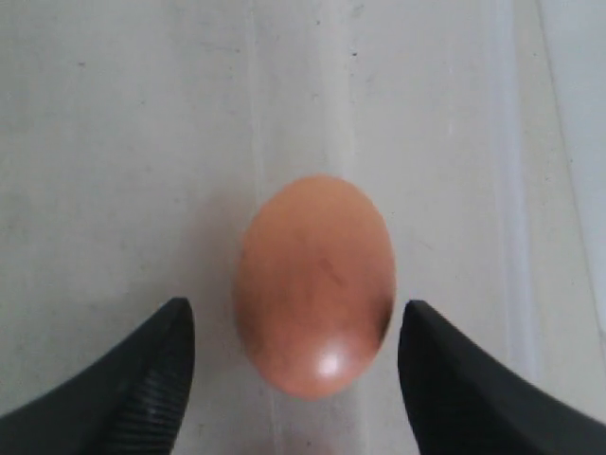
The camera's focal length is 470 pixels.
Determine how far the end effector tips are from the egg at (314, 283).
Around 19 mm, I'd say.

